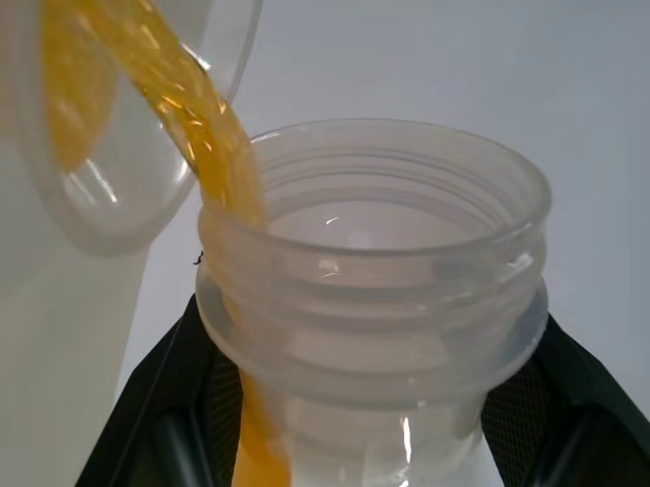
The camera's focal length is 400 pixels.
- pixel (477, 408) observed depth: 2.9 inches.
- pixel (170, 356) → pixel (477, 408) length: 2.2 inches.
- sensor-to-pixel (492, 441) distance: 3.0 inches.
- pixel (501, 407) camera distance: 2.9 inches.
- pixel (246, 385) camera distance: 2.8 inches.
